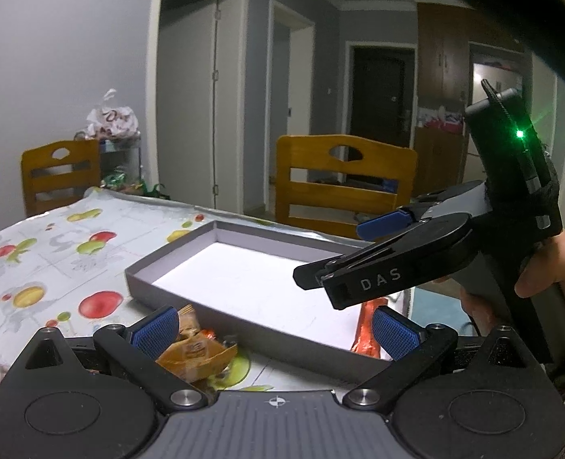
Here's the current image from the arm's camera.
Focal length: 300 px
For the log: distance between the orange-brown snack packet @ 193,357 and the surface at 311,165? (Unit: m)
0.793
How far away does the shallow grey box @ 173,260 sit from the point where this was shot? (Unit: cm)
40.8
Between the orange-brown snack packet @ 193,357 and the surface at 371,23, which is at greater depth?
surface at 371,23
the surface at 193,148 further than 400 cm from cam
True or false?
false
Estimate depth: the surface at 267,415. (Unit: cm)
5.4
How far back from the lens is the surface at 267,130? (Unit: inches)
111.5
